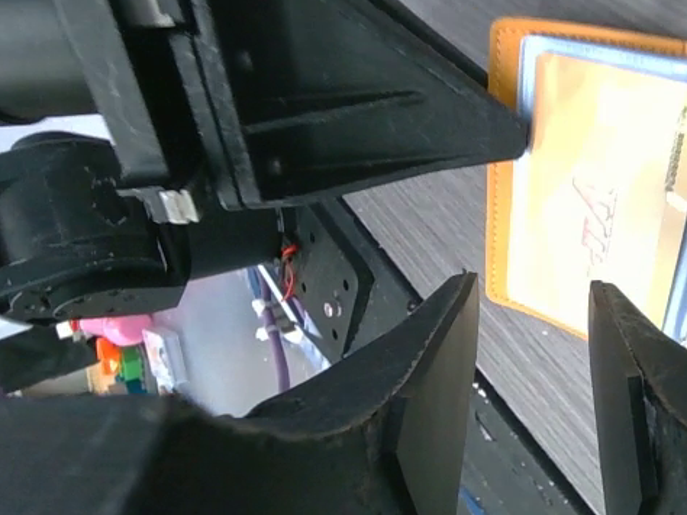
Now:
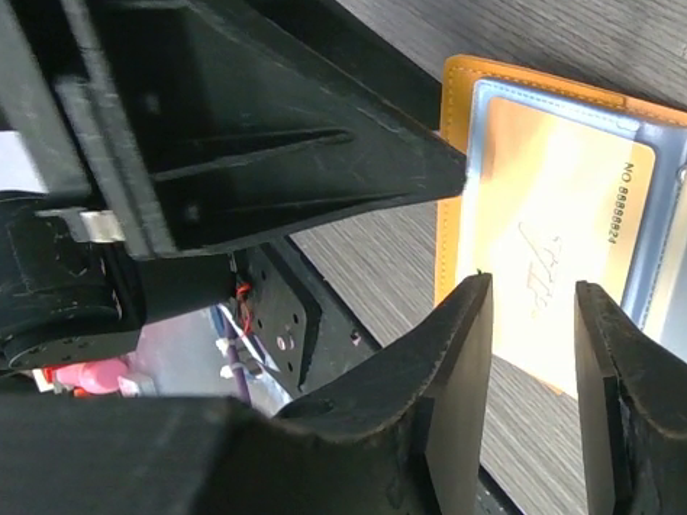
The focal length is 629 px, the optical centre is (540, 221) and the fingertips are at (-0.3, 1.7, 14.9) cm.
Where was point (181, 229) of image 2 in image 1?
[266, 181]
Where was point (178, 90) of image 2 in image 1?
[269, 48]
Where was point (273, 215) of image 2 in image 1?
[347, 171]
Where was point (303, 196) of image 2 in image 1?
[375, 155]
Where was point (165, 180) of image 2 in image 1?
[255, 133]
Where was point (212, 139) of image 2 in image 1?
[295, 98]
